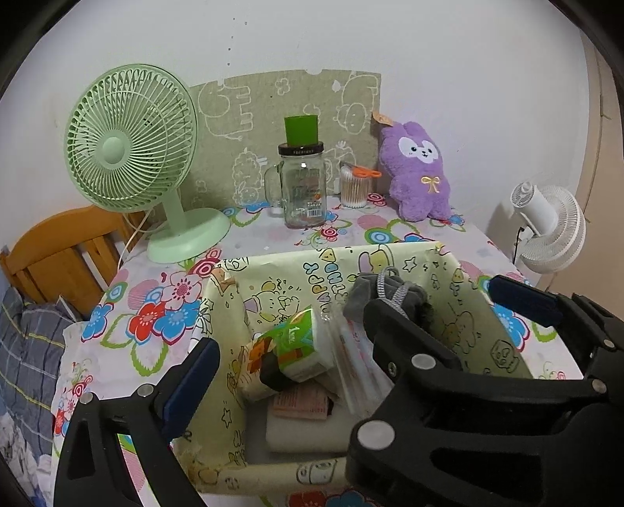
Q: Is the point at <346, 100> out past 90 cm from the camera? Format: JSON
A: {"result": false}
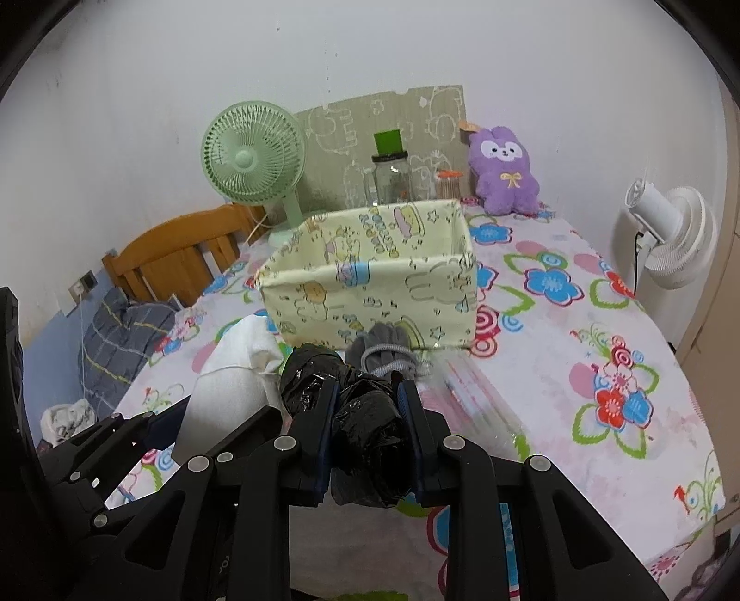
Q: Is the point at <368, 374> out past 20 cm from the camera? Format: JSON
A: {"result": false}
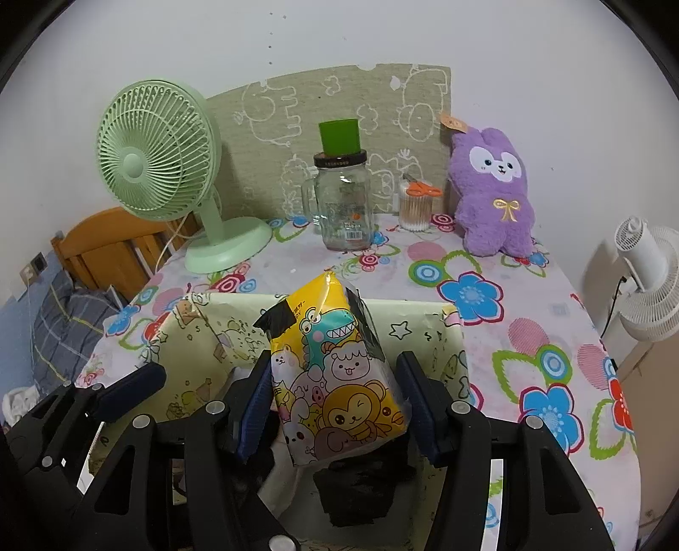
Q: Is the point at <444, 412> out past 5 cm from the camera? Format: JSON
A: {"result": true}
